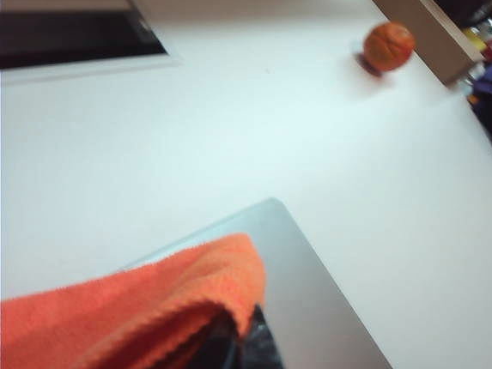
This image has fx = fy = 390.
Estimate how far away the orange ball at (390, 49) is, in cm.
60.6
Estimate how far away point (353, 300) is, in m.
0.36
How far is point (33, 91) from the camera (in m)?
0.32
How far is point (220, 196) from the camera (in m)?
0.35
